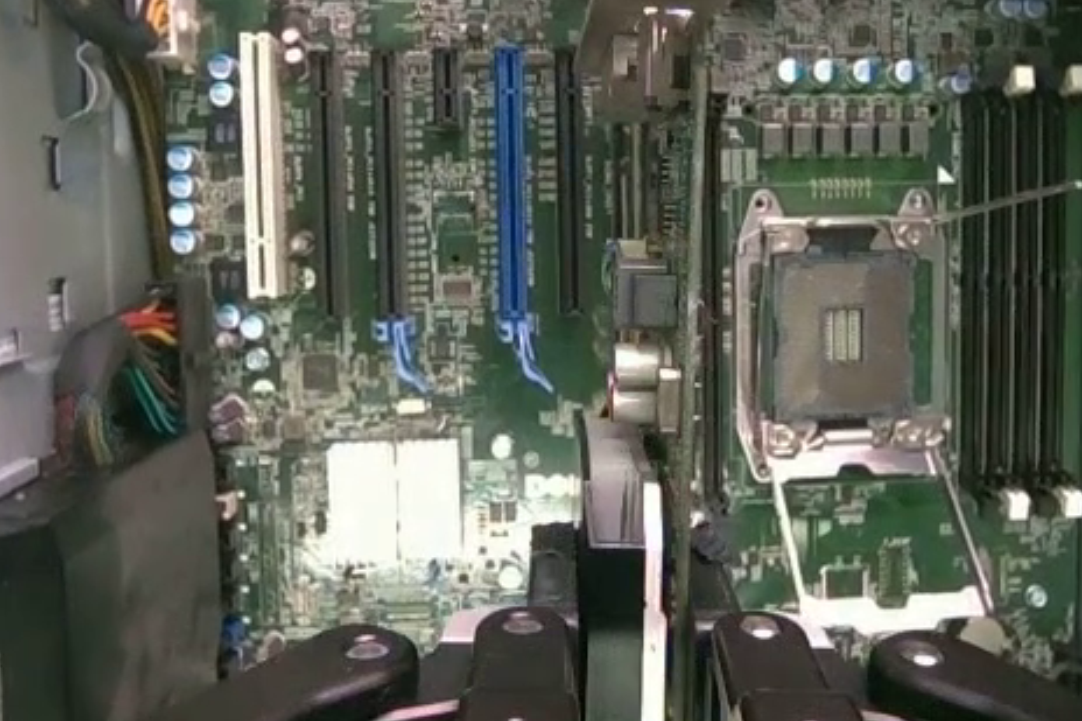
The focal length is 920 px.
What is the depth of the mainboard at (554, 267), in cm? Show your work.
Actual size ≈ 31.1 cm
Edge pixels: (183, 265), (1076, 271)
Size in the image = √((1076 - 183)² + (271 - 265)²) = 893 px
Distance from the camera = focal length × actual size / size in the image = 920 × 31.1 / 893 = 32.0 cm
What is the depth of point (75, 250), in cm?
25.9
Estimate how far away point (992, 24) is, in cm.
32.2
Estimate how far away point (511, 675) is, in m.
0.09
